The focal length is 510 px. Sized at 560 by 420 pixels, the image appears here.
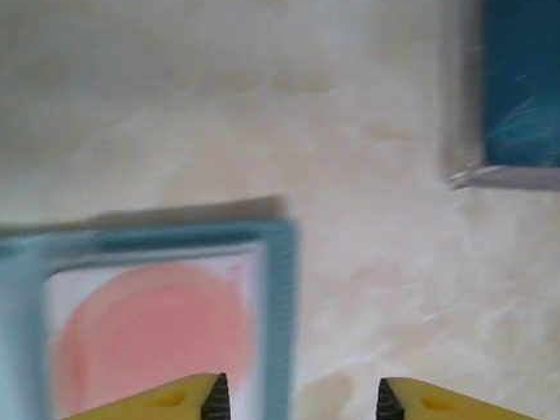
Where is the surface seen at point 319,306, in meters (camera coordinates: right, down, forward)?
(0.014, 0.034, 0.179)

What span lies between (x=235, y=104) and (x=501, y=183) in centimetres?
11.2

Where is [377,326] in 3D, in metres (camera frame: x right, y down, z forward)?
(0.038, 0.044, 0.194)

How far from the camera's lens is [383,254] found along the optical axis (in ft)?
0.620

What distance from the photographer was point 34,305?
13.4 centimetres

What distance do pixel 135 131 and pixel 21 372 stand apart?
0.070m

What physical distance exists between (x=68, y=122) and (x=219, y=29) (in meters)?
0.048

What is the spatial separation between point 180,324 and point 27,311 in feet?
0.137

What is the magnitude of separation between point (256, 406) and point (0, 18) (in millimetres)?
135

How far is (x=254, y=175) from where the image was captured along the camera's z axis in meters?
0.157

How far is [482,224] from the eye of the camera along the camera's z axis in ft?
0.698

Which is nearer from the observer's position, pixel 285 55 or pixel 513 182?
pixel 285 55

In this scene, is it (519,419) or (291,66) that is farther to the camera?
(291,66)

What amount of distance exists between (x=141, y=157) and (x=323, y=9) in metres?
0.072

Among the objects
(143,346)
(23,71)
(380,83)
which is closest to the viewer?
(23,71)

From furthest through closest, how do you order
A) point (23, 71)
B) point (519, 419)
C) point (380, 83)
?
1. point (380, 83)
2. point (23, 71)
3. point (519, 419)

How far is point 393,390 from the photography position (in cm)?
8.1

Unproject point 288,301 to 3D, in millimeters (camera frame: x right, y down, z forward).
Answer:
(3, 31, 171)

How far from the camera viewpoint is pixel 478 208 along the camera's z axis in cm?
21.0

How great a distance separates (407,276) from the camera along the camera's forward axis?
197 mm

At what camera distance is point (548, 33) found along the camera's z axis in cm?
16.5

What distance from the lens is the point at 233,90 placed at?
0.489ft

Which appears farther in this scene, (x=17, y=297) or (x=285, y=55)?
(x=285, y=55)
